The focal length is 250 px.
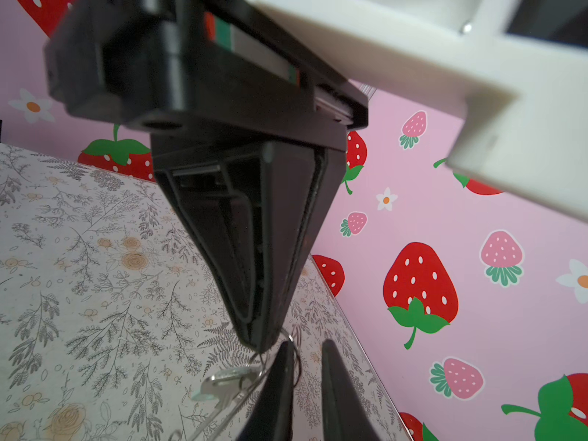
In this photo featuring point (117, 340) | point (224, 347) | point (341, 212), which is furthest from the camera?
point (341, 212)

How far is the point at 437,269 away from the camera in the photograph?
540 mm

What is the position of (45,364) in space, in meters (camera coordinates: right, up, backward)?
(-0.278, -0.150, -0.296)

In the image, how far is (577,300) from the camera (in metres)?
0.374

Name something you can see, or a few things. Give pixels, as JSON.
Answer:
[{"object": "silvery key", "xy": [226, 379]}]

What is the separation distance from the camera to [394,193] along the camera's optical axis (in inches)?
25.74

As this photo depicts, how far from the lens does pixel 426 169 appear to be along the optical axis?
1.962 ft

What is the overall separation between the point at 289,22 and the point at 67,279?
18.30 inches

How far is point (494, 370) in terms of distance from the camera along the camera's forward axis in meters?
0.436

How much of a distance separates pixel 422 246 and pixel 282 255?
0.584 meters

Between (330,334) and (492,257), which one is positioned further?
(330,334)

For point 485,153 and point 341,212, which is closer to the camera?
point 485,153

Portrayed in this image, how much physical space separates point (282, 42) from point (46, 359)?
412 millimetres

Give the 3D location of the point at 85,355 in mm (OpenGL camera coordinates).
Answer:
(-254, -154, -320)

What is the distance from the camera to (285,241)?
3.19 inches

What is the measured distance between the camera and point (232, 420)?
0.351 m

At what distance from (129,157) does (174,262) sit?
32.5cm

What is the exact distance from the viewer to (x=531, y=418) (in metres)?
0.390
